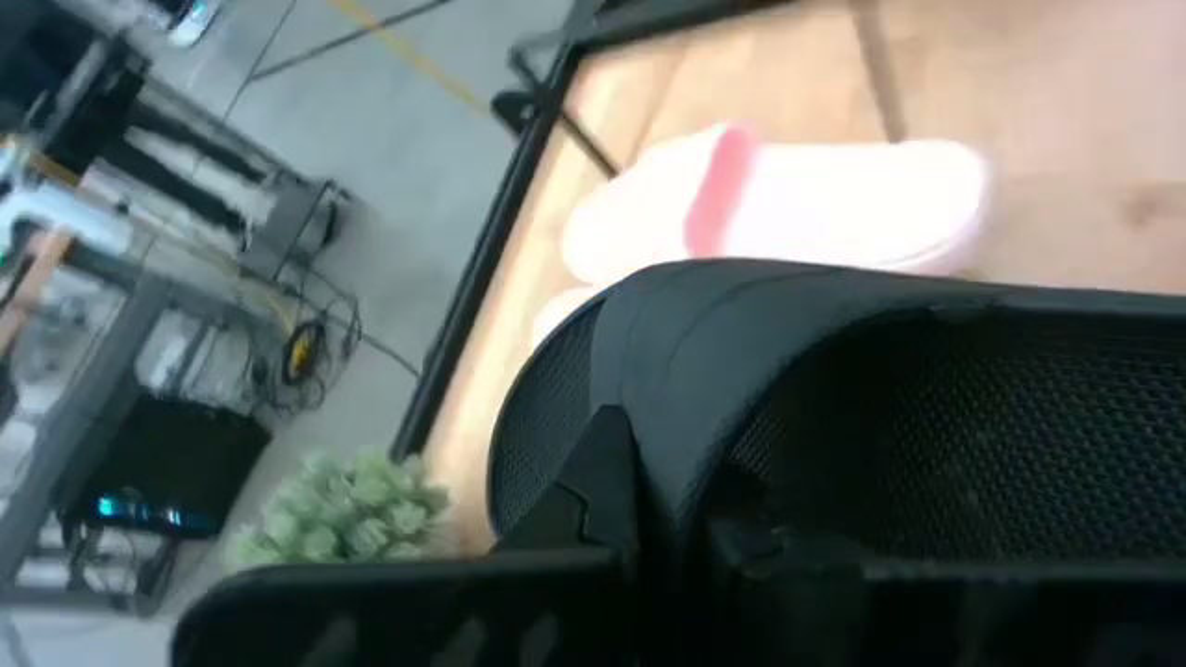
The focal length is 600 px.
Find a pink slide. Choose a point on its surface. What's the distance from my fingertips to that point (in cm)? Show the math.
Where the fingertips would meet: pixel (653, 444), depth: about 11.0 cm
Pink slide: pixel (723, 195), depth: about 34.8 cm
Ahead = object depth - fingertip depth = 34.8 - 11.0 = 23.8 cm
Right of the fingertips: about 6.3 cm
Down from the fingertips: about -10.3 cm
Distance = sqrt(ahead^2 + right^2 + down^2) = sqrt(23.8^2 + 6.3^2 + (-10.3)^2) = 26.7 cm
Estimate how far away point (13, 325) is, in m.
1.92
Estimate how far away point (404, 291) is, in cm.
226.3
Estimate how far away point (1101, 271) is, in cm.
31.0
